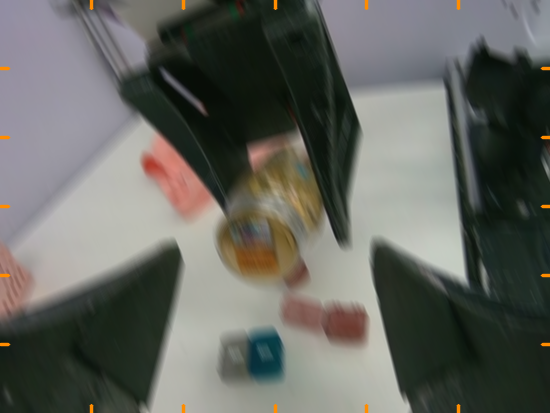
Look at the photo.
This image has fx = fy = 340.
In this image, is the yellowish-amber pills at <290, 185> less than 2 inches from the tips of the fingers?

Yep.

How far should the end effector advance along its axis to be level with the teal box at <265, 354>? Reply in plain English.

0.3 inches in the pointing direction.

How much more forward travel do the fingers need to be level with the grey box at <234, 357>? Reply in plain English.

Approximately 0.3 inches.

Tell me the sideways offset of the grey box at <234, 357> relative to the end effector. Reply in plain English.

1.6 inches left to line up with the grey box at <234, 357>.

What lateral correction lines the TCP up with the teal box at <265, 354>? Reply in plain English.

I'd say 0.4 inches left.

